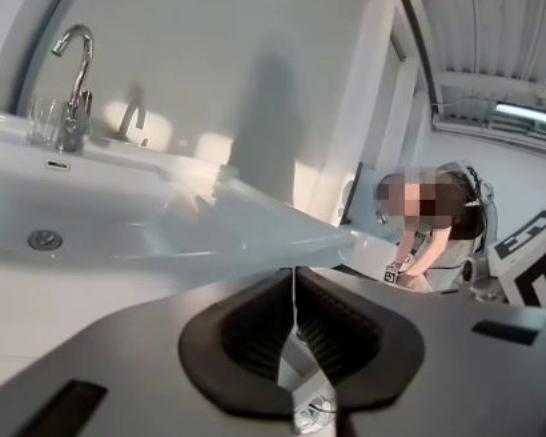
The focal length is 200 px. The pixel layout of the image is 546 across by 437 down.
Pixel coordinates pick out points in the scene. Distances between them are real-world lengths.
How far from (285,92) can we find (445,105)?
10.833ft

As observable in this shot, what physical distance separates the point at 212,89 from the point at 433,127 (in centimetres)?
401.0

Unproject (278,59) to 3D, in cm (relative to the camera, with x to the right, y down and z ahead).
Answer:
(1.2, -72.1, 73.4)

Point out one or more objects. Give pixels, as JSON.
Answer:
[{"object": "sink", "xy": [69, 227]}]

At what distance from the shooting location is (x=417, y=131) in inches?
82.97

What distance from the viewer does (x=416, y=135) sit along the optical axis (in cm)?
212.6

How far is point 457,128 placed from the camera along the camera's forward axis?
2.437 m

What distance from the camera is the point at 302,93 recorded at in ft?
2.991

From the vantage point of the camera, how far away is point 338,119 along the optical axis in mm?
1172

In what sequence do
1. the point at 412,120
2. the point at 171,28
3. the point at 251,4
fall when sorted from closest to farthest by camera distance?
the point at 171,28 < the point at 251,4 < the point at 412,120

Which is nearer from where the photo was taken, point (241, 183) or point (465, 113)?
point (241, 183)

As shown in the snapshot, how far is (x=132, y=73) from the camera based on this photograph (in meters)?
0.454

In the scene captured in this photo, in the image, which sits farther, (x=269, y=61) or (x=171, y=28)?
(x=269, y=61)

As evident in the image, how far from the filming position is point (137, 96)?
0.499 metres

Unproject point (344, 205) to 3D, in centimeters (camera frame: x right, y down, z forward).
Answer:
(49.3, -7.9, 133.4)

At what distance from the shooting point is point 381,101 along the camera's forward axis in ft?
4.902

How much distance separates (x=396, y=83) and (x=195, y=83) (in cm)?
211.4

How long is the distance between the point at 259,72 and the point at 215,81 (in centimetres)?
21.4
